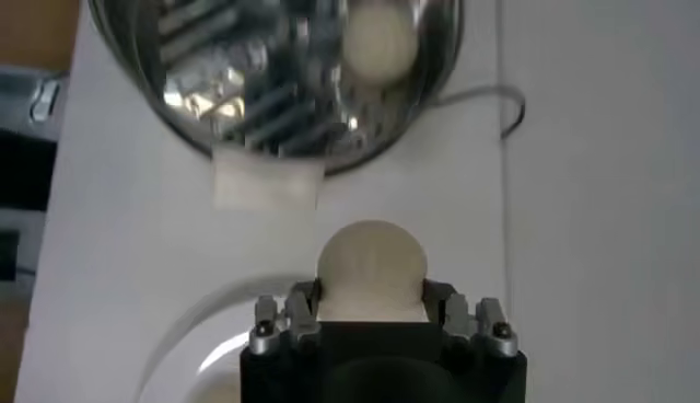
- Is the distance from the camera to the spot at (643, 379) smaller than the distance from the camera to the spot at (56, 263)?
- No.
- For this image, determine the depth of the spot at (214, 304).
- 450 mm.
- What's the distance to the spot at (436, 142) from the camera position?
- 550 mm.
